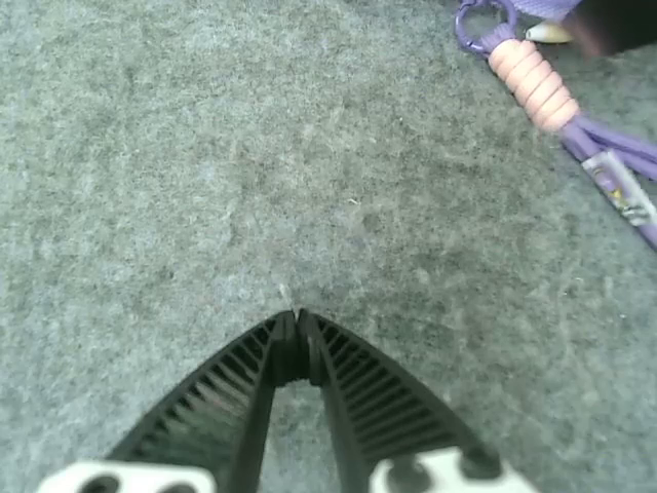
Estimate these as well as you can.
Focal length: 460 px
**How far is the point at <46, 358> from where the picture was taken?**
15.0 cm from the camera.

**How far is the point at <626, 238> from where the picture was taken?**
16.9 cm from the camera.

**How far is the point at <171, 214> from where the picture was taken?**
16.6 cm from the camera.

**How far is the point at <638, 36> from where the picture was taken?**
10.1 cm from the camera.

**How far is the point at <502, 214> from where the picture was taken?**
17.0 cm from the camera.

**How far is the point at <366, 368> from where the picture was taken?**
10.6 cm from the camera.

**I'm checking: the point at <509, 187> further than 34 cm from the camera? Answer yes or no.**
no

